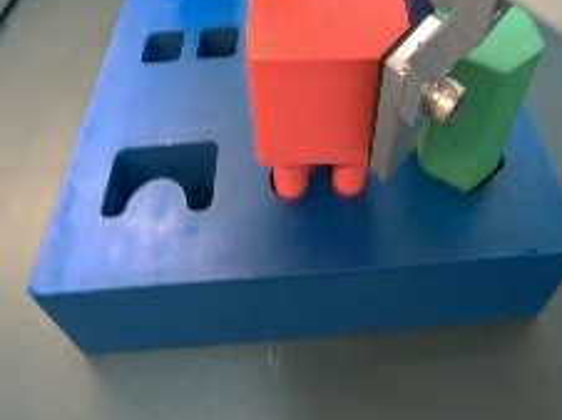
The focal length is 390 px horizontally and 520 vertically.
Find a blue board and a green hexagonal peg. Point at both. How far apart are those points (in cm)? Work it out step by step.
Blue board: at (297, 272), depth ~ 15.6 cm
Green hexagonal peg: at (473, 98), depth ~ 14.8 cm
Offset in the image plane ~ 8.5 cm
Depth offset = 15.6 - 14.8 = 0.8 cm
Total distance = sqrt(offset in the image plane**2 + depth offset**2) = sqrt(8.5**2 + 0.8**2) = 8.5 cm
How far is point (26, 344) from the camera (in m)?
0.194
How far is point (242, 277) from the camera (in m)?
0.154
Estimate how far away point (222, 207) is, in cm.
17.1
